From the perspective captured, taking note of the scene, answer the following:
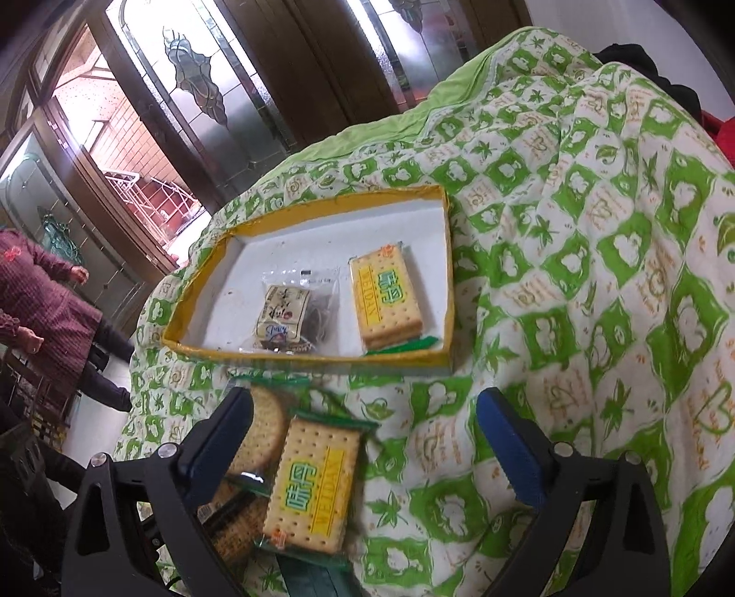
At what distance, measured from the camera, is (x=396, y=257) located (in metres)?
0.232

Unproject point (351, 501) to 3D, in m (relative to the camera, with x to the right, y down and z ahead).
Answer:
(-0.009, 0.125, 0.151)

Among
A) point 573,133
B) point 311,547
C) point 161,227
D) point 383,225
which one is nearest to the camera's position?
point 311,547

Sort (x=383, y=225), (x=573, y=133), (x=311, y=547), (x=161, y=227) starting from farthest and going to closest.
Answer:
(x=161, y=227)
(x=383, y=225)
(x=573, y=133)
(x=311, y=547)

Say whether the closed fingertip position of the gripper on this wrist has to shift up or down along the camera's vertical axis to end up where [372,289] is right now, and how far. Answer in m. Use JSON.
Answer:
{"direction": "up", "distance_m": 0.052}

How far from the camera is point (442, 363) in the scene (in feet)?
0.538

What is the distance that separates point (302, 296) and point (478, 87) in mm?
426

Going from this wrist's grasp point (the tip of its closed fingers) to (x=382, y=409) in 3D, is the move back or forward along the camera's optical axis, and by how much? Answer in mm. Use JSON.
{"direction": "forward", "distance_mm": 55}

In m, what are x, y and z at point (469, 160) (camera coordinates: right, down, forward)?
(0.111, -0.158, 0.257)

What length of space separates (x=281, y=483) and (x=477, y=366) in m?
0.143

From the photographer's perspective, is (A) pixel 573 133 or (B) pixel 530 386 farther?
(A) pixel 573 133

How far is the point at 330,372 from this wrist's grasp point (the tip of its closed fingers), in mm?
80

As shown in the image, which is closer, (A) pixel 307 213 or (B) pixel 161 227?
(A) pixel 307 213

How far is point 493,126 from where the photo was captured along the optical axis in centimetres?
30.1

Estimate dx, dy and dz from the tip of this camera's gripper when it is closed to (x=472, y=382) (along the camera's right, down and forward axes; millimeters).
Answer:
(64, 8, 29)

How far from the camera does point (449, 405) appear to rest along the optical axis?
156 millimetres

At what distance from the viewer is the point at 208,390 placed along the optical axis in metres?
0.244

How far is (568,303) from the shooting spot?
0.517 feet

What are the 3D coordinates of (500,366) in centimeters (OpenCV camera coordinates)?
(7.4, 3.2, 14.0)

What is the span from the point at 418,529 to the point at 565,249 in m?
0.215

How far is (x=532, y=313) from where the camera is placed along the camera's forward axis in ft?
0.525

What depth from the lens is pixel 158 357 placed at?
31.0cm

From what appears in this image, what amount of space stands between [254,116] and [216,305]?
0.991m

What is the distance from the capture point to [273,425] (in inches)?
7.03

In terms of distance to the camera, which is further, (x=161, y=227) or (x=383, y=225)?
(x=161, y=227)

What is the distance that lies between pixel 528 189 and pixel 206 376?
1.214 feet

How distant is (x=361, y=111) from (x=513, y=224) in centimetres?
91.7
